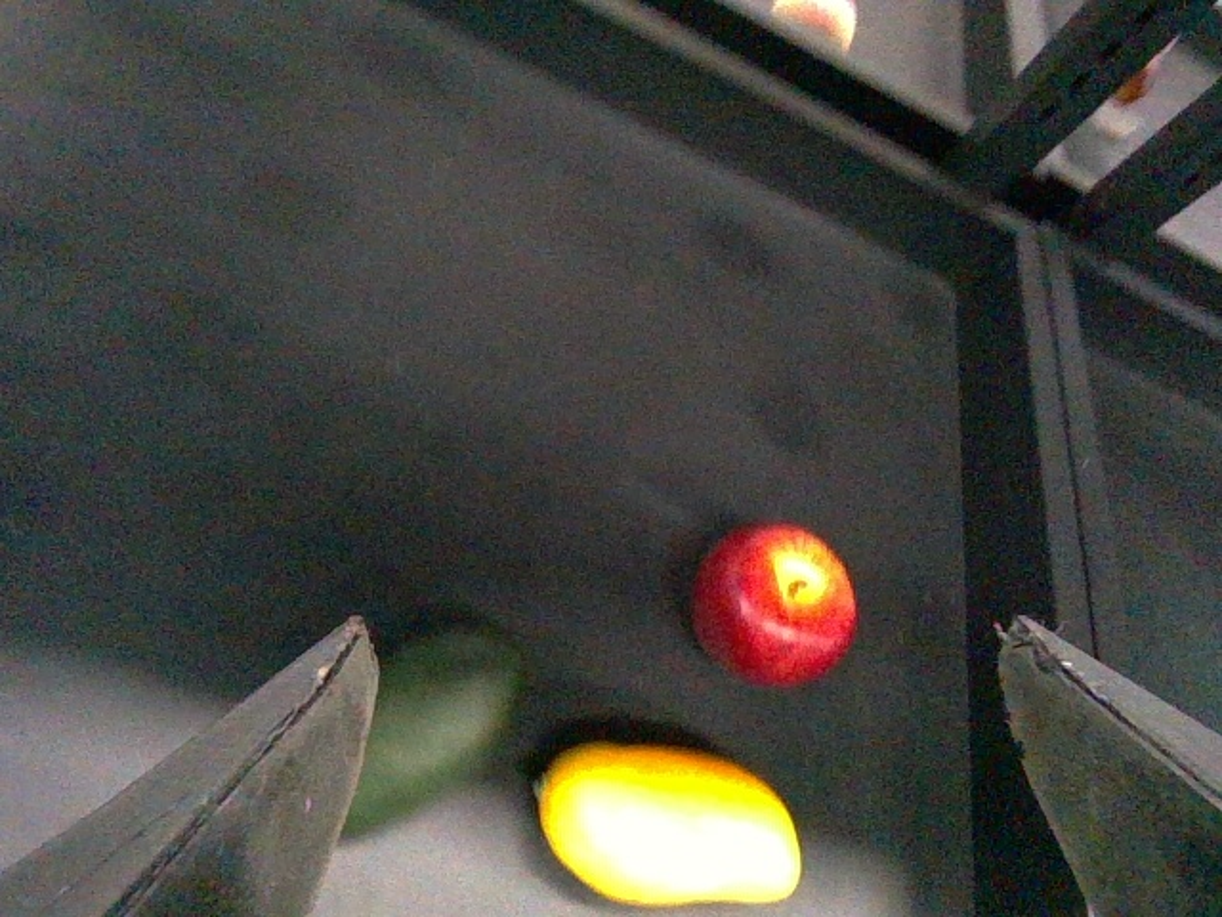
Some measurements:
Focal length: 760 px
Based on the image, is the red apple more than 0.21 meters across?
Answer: No
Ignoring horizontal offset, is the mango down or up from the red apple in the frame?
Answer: Down
